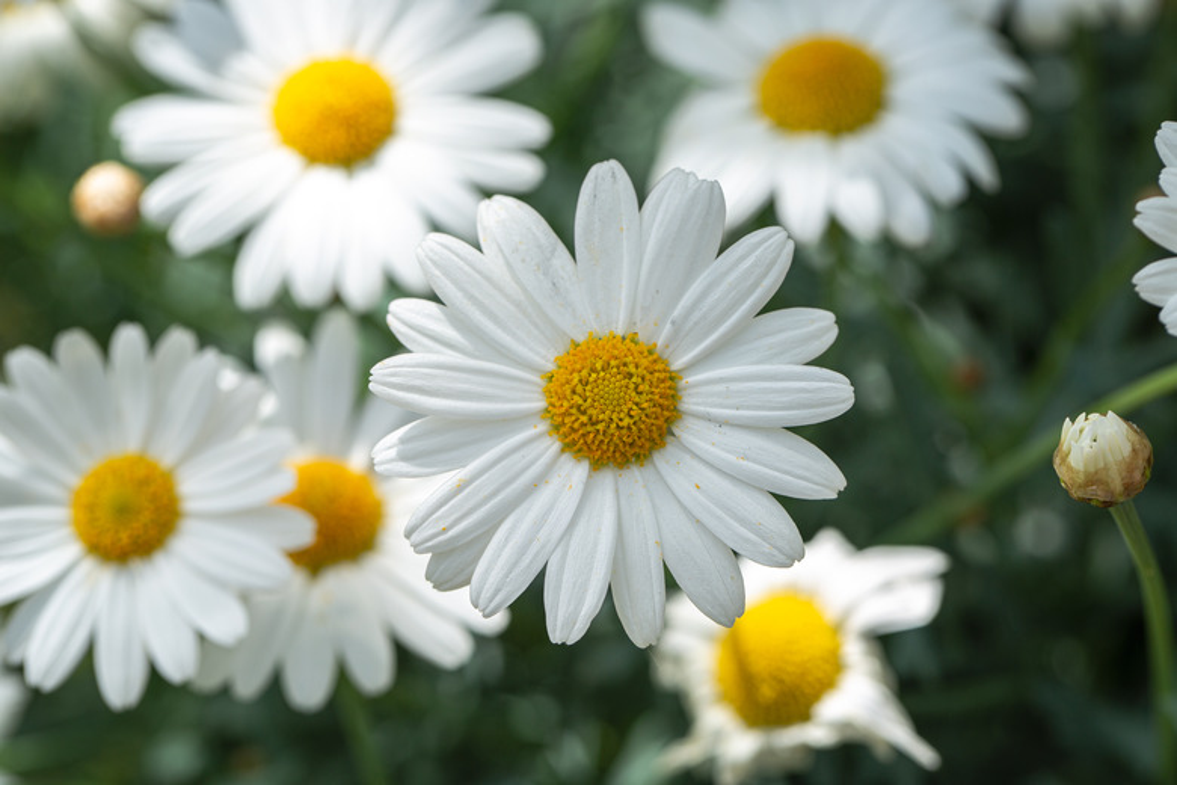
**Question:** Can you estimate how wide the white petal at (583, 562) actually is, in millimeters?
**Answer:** 6

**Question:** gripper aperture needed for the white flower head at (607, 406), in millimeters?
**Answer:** 49

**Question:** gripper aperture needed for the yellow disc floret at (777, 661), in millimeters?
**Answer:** 13

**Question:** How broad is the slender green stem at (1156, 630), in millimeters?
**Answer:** 2

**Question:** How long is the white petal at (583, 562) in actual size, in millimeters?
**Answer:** 18

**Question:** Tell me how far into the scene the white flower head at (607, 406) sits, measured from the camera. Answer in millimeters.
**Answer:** 190

